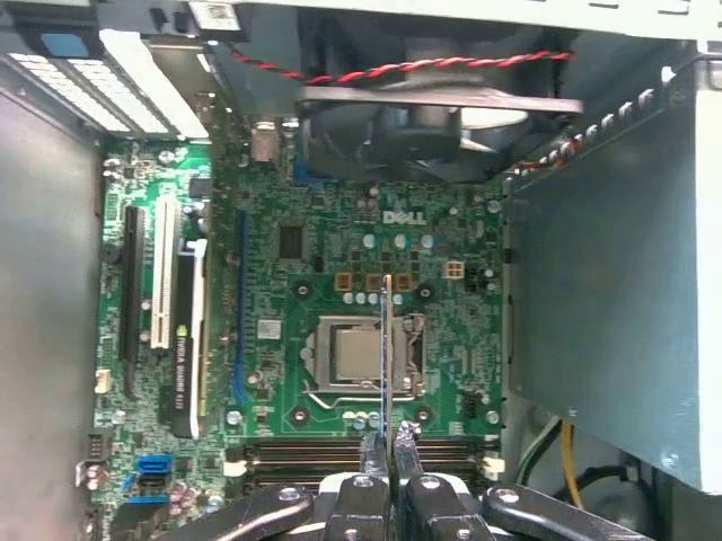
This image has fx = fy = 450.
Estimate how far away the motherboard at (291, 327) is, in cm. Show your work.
Actual size: about 24.3 cm
Edges: (98, 326), (500, 329)
Size in pixels = sqrt((500 - 98)^2 + (329 - 326)^2) = 402 px
Depth = focal length * actual size / size in pixels = 450 * 24.3 / 402 = 27.2 cm
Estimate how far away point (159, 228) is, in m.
0.256
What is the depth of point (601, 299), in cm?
19.3
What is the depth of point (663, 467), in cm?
15.5
